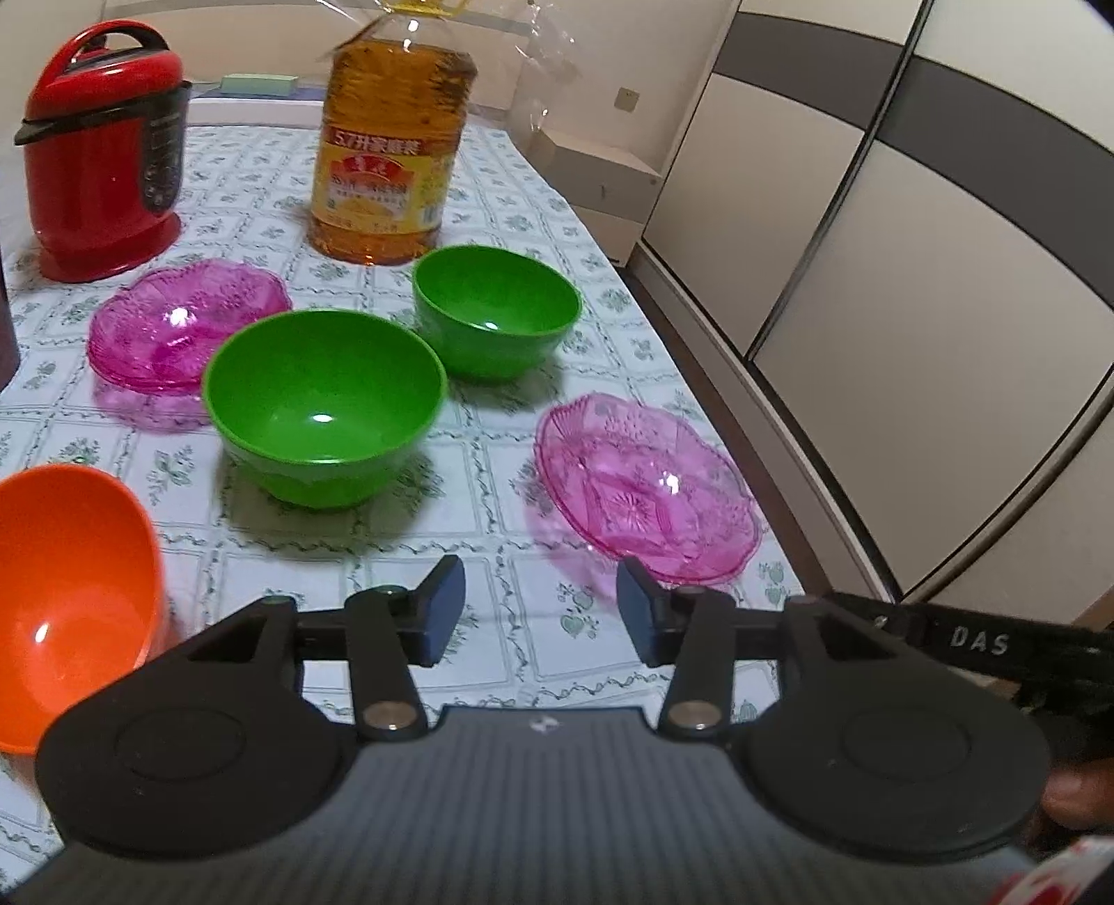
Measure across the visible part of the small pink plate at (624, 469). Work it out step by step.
Physical span ~ 17.8 cm
Edge pixels: (553, 408), (738, 572)
Span in pixels = sqrt((738 - 553)**2 + (572 - 408)**2) = 247 px
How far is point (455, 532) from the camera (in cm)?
32.4
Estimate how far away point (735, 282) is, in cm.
157.2
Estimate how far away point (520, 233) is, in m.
0.72
